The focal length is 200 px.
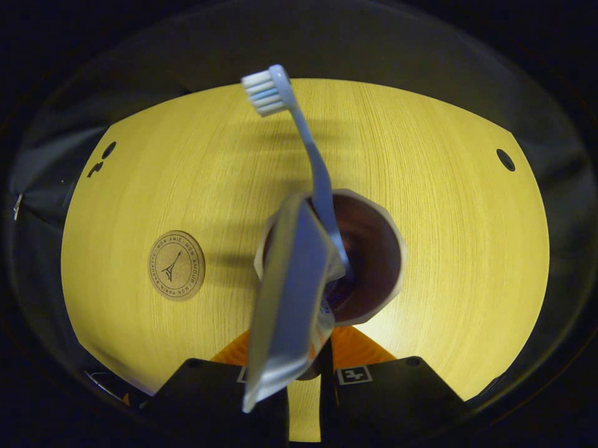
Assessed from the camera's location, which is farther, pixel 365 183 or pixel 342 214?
pixel 365 183

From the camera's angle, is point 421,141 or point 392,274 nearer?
point 392,274

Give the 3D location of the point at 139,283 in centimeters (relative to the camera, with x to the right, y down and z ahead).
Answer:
(-22.1, 9.1, 20.0)

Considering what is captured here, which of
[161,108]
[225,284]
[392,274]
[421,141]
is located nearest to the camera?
[392,274]

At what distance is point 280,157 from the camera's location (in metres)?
0.229

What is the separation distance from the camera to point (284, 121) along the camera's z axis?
0.245m

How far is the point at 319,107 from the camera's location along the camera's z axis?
0.247m

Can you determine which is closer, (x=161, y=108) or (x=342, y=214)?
(x=342, y=214)

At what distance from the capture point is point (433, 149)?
0.711ft

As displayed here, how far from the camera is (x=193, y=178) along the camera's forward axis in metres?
0.232

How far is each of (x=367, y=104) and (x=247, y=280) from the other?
321 millimetres

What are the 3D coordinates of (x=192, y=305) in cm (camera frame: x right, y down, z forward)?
(-12.4, 10.6, 19.0)

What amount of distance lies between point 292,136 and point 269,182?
0.262ft

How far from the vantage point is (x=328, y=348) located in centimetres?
9.2

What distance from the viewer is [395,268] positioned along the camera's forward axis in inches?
4.02

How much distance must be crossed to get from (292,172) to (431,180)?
174 mm

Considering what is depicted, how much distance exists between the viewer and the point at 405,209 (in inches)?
7.81

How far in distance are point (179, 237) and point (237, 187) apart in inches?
3.88

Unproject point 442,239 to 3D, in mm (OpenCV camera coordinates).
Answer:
(164, 19, 186)

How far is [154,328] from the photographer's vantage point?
18.3 centimetres

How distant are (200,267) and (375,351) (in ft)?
0.639

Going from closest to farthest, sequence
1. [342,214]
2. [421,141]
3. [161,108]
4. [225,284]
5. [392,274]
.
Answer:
[392,274] < [342,214] < [225,284] < [421,141] < [161,108]

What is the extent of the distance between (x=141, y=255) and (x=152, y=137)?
247 mm
